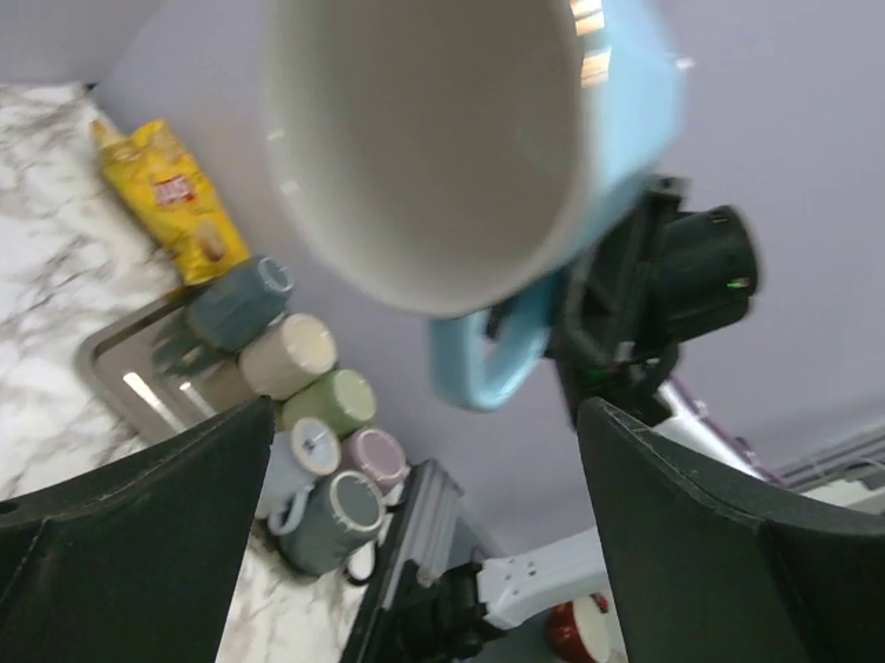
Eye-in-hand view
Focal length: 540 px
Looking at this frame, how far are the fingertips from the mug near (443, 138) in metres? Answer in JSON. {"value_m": 0.080}
